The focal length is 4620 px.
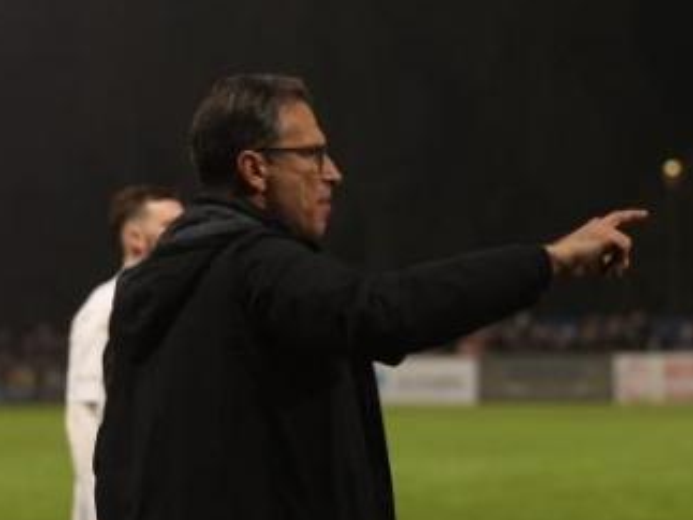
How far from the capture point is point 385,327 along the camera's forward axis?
820 centimetres

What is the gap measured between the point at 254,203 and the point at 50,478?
4494 centimetres

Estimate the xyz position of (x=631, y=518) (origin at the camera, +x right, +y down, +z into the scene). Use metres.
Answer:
(2.55, 2.31, 41.40)

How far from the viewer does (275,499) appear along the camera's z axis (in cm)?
866

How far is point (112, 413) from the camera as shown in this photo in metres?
9.38

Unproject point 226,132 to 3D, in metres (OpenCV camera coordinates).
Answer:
(-0.24, -0.25, 9.10)

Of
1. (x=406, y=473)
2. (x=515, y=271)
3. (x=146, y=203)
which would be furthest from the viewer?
(x=406, y=473)

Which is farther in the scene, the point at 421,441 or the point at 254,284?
the point at 421,441

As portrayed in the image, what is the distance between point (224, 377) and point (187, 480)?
22 cm

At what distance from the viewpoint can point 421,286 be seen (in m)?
8.26

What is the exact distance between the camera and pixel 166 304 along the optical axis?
902 cm

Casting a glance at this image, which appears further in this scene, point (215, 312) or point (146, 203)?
point (146, 203)

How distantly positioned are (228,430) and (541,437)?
62204 mm

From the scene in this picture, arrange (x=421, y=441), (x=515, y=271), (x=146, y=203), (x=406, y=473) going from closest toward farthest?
1. (x=515, y=271)
2. (x=146, y=203)
3. (x=406, y=473)
4. (x=421, y=441)

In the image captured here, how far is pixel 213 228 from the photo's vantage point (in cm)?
899

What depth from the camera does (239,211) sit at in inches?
358

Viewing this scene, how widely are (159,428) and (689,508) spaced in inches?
1367

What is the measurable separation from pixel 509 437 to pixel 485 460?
12.2 m

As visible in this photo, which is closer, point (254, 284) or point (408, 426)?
point (254, 284)

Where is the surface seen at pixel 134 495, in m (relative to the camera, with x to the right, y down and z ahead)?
(-0.42, 0.46, 9.05)

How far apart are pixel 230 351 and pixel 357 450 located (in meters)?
0.31

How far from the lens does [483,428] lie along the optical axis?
77164mm

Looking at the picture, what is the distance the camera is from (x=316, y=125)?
9083 mm
